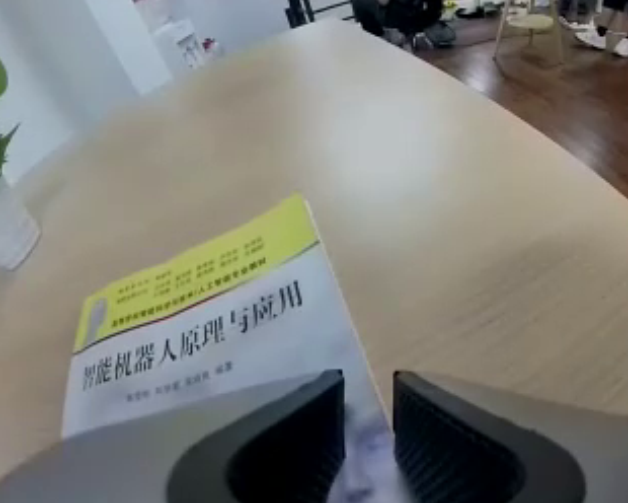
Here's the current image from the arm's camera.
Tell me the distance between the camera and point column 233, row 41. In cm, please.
421.8
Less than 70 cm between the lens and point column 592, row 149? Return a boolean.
False
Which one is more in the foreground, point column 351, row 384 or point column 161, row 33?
point column 351, row 384
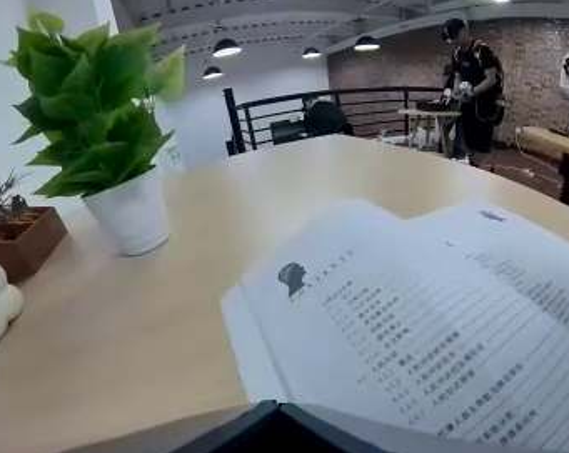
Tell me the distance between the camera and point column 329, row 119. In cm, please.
273.2
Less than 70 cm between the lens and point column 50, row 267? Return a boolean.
True
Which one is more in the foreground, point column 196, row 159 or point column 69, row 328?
point column 69, row 328
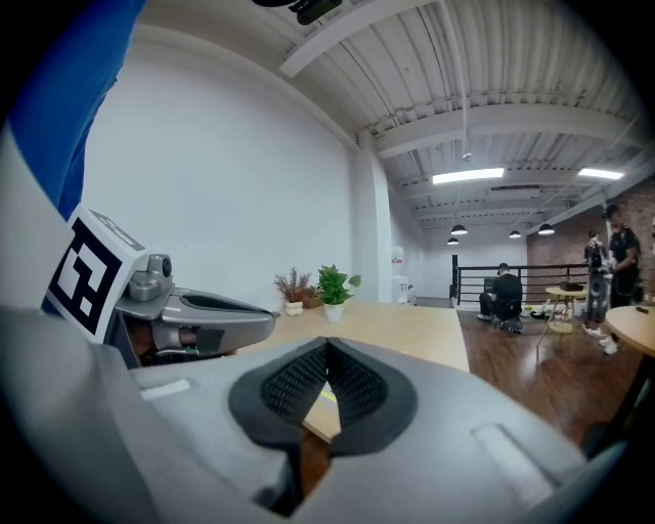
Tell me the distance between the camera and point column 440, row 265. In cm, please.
460.0
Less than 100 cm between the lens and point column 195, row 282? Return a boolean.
True
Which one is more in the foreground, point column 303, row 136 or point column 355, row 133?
point column 303, row 136
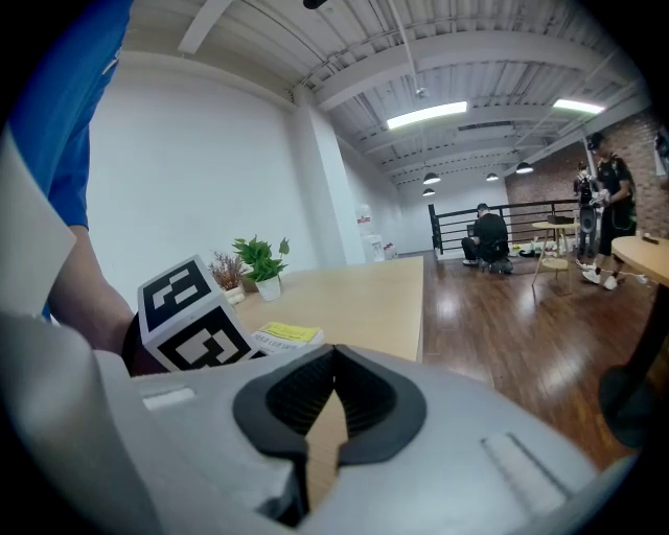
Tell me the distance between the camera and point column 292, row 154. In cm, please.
143.3
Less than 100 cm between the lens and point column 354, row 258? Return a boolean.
False
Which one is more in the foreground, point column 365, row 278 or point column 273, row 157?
point column 365, row 278
